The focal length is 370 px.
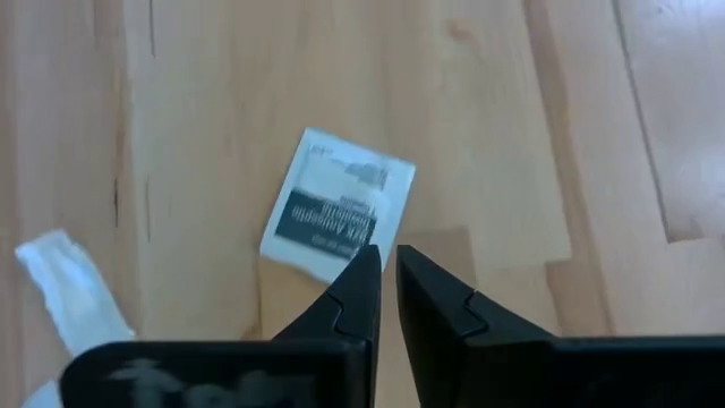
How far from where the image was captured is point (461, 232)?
154 mm

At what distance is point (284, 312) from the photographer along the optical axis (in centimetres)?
14.6

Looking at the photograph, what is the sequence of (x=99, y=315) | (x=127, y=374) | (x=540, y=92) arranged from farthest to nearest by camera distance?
(x=540, y=92)
(x=99, y=315)
(x=127, y=374)

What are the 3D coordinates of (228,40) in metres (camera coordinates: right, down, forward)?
(-0.057, -0.070, 0.158)

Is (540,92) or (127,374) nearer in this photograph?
(127,374)

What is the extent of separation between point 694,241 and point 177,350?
20.5 cm

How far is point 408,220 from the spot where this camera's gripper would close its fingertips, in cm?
4.6

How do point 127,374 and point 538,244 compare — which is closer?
point 127,374

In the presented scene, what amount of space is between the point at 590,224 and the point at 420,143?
0.081 metres

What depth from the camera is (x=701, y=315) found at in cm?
15.5

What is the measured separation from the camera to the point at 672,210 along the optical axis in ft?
0.527

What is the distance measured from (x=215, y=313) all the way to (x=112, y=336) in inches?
1.54

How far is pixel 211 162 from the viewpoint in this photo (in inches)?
5.95

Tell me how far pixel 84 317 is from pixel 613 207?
22.1cm

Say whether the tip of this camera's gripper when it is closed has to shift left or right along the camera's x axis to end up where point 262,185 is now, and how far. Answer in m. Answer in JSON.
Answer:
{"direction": "left", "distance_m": 0.051}

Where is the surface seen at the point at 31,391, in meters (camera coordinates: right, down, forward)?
(-0.123, 0.070, 0.136)

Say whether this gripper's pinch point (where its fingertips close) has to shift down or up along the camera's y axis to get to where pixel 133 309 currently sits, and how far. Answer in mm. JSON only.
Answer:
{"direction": "down", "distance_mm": 23}

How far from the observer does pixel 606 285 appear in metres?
0.155

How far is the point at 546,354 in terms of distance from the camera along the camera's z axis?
0.038 metres

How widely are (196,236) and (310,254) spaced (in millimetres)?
46

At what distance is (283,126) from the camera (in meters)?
0.155

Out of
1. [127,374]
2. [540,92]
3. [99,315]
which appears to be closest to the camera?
[127,374]

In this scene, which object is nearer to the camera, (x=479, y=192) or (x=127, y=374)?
(x=127, y=374)

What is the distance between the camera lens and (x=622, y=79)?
16.7cm

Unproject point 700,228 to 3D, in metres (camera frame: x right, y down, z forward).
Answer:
(0.149, 0.011, 0.160)

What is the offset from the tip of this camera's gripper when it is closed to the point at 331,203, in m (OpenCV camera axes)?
(-0.023, -0.018, 0.042)

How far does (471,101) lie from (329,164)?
68 millimetres
